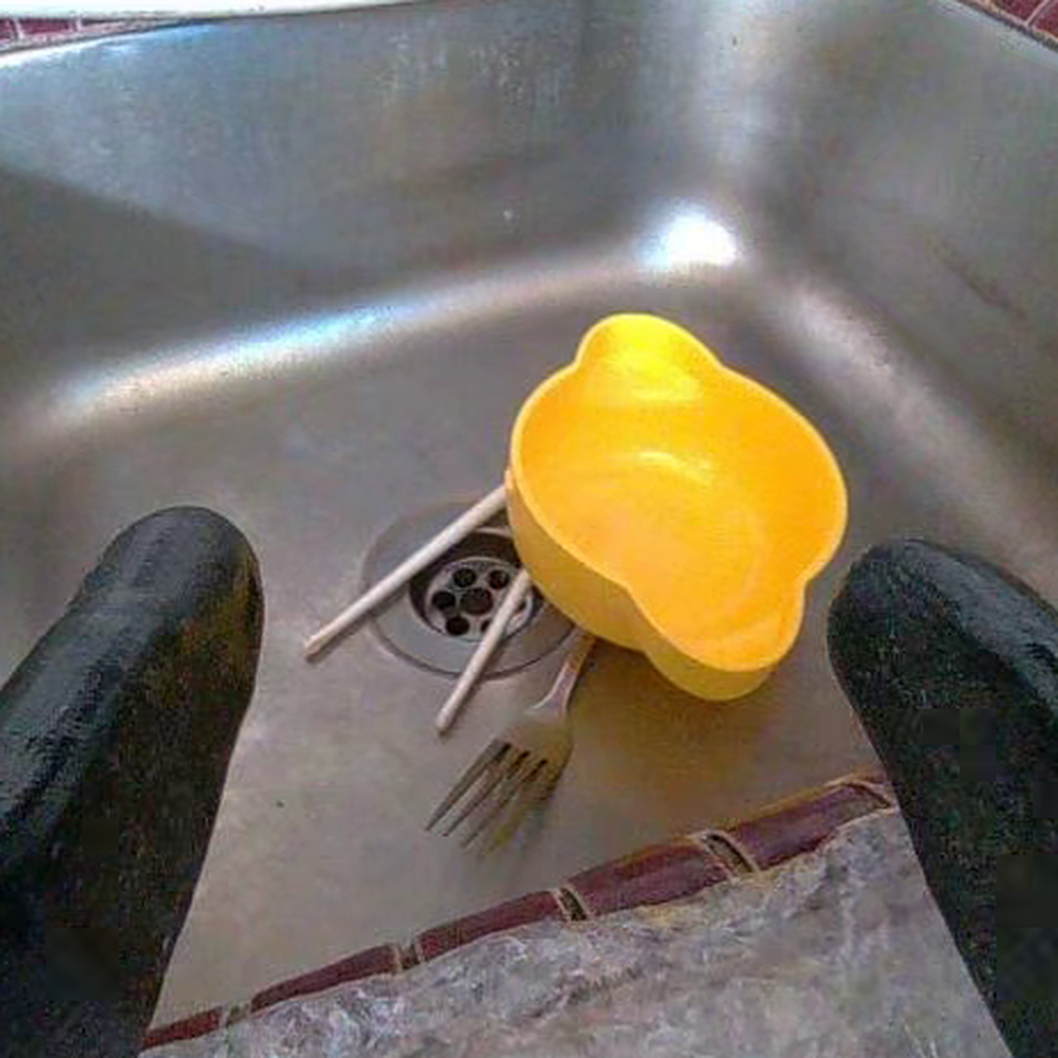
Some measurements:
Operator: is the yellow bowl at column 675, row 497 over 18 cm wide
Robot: Nope.
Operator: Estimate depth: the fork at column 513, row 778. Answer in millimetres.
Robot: About 286 mm.
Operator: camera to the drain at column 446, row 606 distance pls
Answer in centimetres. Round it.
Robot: About 33 cm.
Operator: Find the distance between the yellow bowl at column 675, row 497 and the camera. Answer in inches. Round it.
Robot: About 12 in.
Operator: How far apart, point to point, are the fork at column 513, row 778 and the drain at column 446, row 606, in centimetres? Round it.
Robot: About 7 cm.
